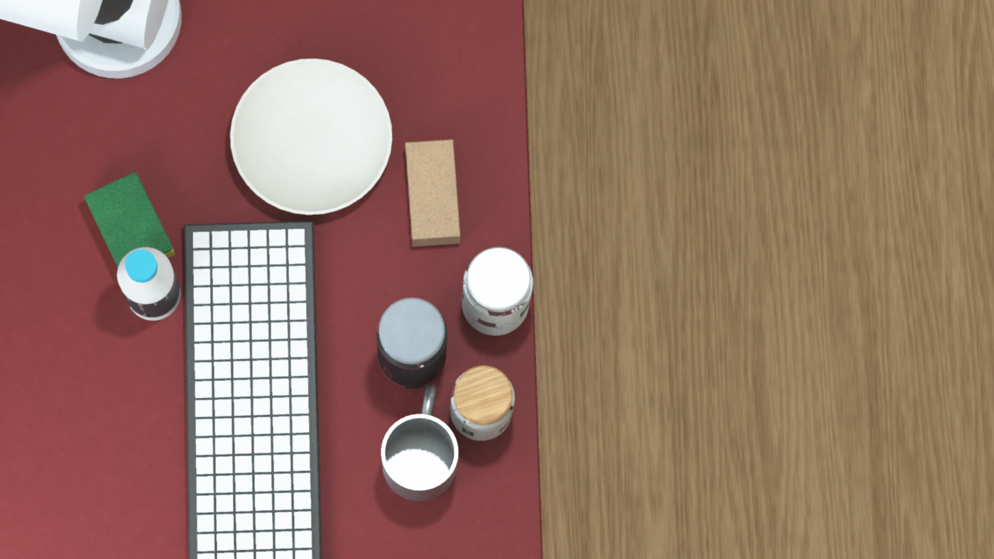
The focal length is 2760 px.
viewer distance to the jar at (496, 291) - 2.65 metres
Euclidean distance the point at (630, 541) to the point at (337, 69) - 1.04 metres
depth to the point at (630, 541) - 3.61 metres
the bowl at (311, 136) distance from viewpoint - 2.80 metres
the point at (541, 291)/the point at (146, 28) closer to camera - the point at (146, 28)
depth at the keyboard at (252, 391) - 2.73 metres
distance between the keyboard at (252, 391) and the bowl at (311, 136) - 0.27 metres
